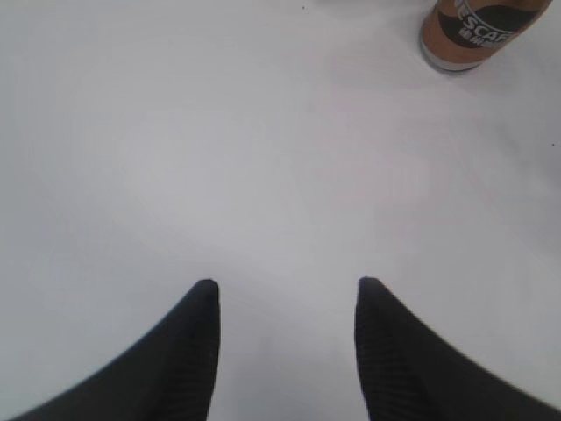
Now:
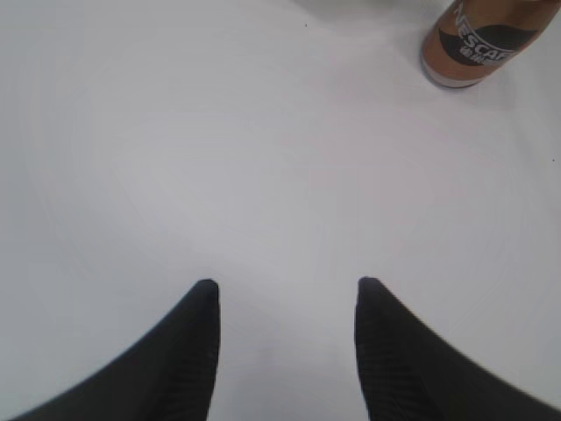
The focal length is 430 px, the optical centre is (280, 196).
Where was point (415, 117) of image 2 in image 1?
[414, 102]
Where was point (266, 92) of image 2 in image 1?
[262, 76]
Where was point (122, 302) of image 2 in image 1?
[118, 287]
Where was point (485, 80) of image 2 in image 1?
[485, 63]
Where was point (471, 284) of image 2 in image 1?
[468, 269]
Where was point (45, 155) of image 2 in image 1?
[39, 140]
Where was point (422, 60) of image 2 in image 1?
[421, 43]
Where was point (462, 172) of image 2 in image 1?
[461, 157]
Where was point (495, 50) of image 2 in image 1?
[495, 31]
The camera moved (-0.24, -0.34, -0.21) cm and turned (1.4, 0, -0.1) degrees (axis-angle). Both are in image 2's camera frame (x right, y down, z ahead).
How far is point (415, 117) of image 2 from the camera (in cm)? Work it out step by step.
In image 1: (414, 102)
Lens distortion: small
Without the rotation = (414, 102) rotated by (-1.4, 0, 0.1) degrees = (413, 113)
Shift in y = 113 - 117 = -4 px, too small to triangulate
Depth: about 34.0 cm
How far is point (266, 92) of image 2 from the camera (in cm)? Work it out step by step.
In image 1: (262, 76)
Lens distortion: small
Without the rotation = (262, 76) rotated by (-1.4, 0, 0.1) degrees = (262, 87)
Shift in y = 87 - 92 = -5 px, too small to triangulate
Depth: about 32.9 cm
